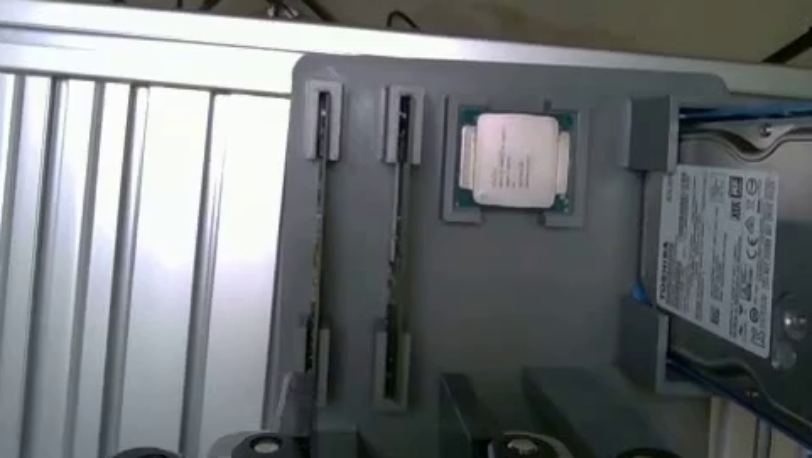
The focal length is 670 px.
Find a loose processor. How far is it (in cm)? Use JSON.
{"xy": [515, 158], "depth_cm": 30.1}
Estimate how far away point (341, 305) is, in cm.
31.4
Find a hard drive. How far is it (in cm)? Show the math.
Position in the image: (740, 256)
Endpoints: (753, 120), (753, 409)
Size in the image = 409 - 120 = 289 px
True size ~ 10.1 cm
Depth = focal length * true size / size in the image = 670 * 10.1 / 289 = 23.4 cm
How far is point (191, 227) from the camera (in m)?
0.326
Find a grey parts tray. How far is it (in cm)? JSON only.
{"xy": [512, 306], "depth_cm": 31.5}
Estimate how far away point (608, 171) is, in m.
0.314
